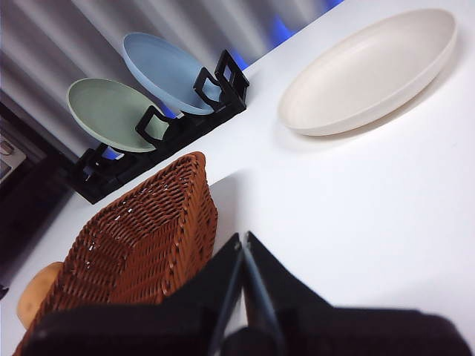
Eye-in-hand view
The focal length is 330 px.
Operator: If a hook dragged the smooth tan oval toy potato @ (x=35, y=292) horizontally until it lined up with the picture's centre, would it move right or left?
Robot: right
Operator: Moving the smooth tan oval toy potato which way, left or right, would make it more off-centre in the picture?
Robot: left
